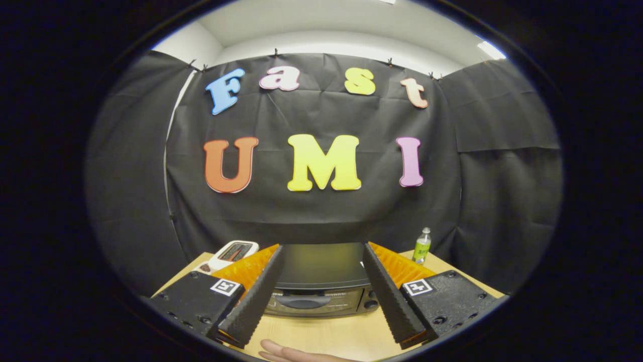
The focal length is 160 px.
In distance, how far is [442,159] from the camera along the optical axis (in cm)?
79.8

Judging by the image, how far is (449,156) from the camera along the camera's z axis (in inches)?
31.49

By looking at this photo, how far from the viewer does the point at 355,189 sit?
0.751 meters

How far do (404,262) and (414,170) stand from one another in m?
0.801

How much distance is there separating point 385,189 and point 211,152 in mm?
914

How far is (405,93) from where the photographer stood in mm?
803

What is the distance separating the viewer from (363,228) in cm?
74.6

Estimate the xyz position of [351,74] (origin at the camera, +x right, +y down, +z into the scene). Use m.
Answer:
(0.155, -0.766, 0.764)

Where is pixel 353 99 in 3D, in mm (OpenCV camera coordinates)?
(153, -529, 772)

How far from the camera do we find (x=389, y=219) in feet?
2.499

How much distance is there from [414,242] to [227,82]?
1.612 m

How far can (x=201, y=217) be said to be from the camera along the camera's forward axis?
2.108ft

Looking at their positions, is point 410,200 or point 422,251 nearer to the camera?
point 422,251

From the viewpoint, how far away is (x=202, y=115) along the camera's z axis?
0.659 metres

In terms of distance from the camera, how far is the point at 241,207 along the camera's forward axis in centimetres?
68.4

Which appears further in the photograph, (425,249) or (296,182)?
(296,182)

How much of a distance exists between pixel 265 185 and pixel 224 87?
77.8 centimetres

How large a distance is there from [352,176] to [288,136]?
0.380 m

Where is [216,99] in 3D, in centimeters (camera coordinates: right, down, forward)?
(-66.2, -58.1, 66.5)

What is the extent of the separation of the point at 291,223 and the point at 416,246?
55.4cm

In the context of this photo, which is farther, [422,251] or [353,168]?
[353,168]
